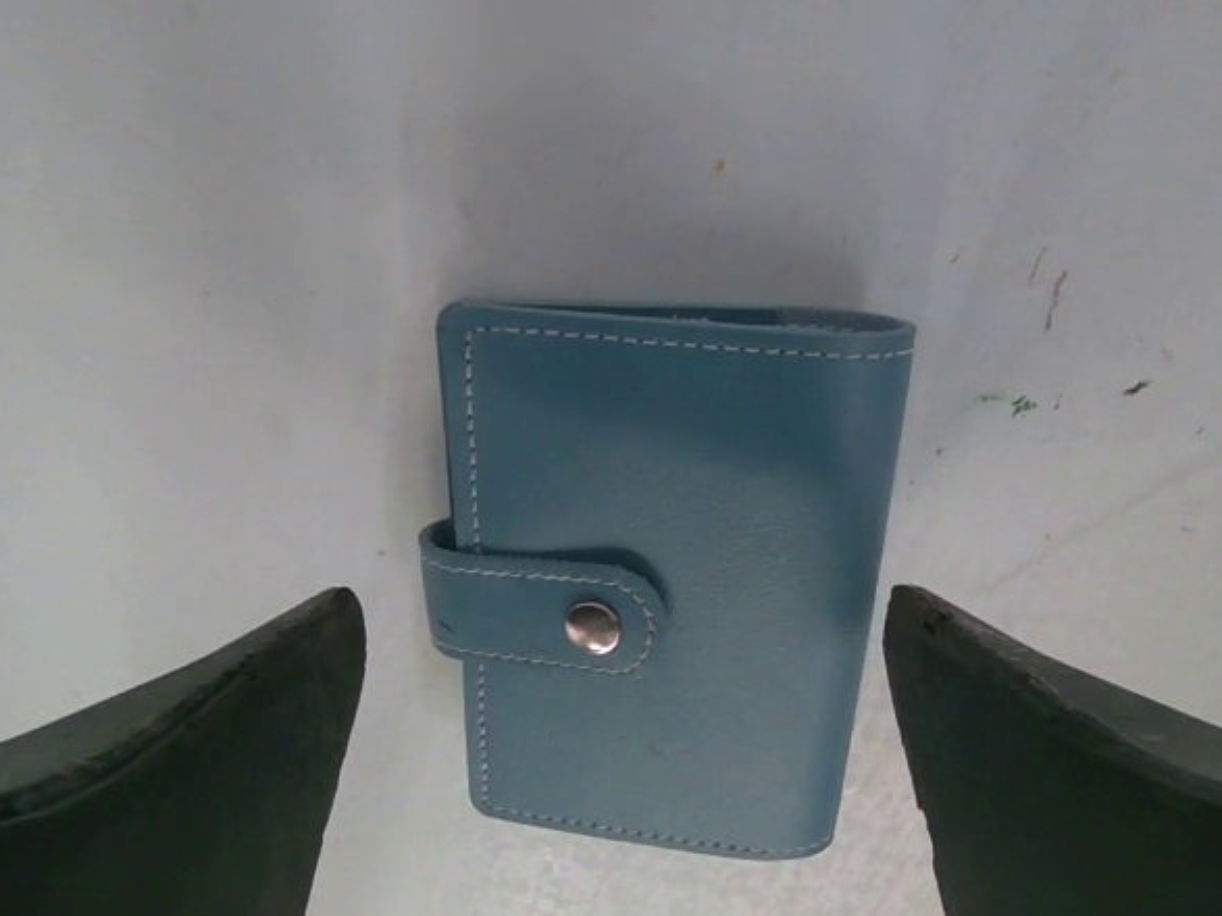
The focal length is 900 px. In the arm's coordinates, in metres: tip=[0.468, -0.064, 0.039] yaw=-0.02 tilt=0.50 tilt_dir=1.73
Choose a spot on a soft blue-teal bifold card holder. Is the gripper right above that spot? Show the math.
Soft blue-teal bifold card holder: pixel (654, 548)
Where the gripper would land: (622, 605)
Error right in the image ~ 0.005 m
Error up in the image ~ 0.009 m
Image right, in the arm's axes = (cos(yaw), sin(yaw)) = (cos(-0.02), sin(-0.02)) = (1.000, -0.020)
Image up, in the arm's axes = (-sin(yaw), cos(yaw)) = (0.020, 1.000)
Move = error right * image right + error up * image up = 0.005 * (1.000, -0.020) + 0.009 * (0.020, 1.000) = (0.005, 0.009) m
Goal = tip + move = (0.468, -0.064) + (0.005, 0.009) = (0.473, -0.055) m
Length of the move = sqrt(0.005**2 + 0.009**2) = 0.010 m
Lined up (within 0.02 m)? 0.010 < 0.02, so yes
